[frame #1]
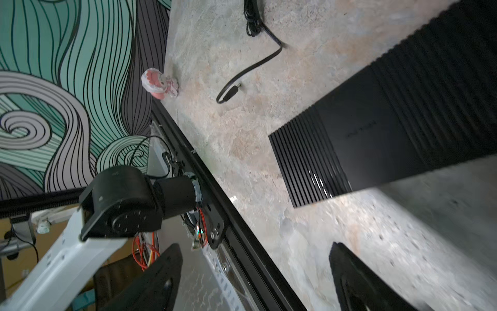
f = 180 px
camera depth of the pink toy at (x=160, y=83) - 0.329 m
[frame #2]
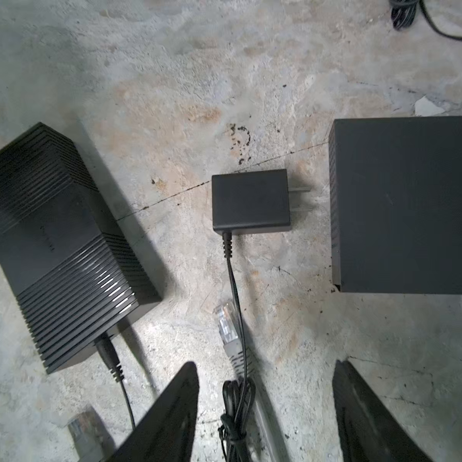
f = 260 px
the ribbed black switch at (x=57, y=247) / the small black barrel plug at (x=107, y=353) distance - 0.070 m
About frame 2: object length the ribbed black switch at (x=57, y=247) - 0.138 m
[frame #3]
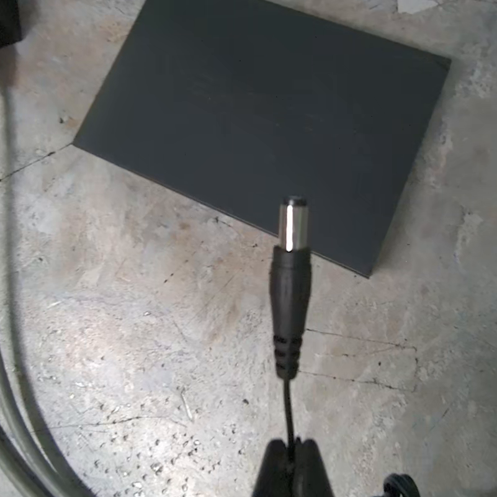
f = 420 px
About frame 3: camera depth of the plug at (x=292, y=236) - 0.084 m
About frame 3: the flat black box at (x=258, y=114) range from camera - 0.202 m
